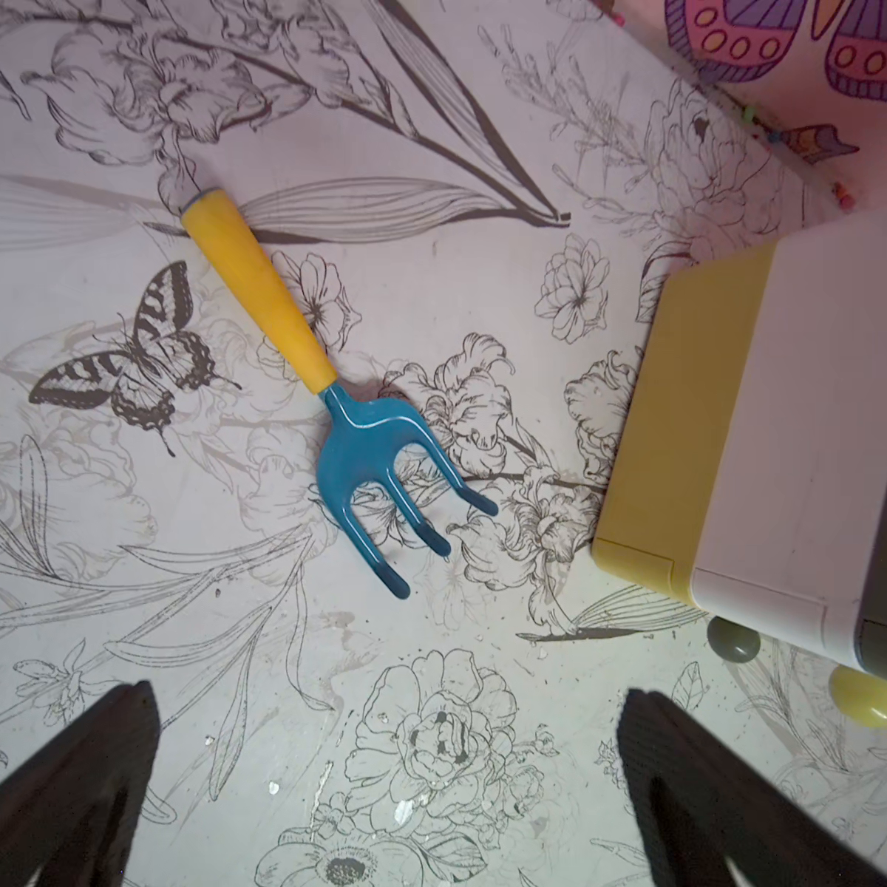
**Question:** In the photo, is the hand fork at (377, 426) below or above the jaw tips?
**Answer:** above

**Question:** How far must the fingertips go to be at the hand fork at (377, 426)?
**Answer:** roughly 7 inches

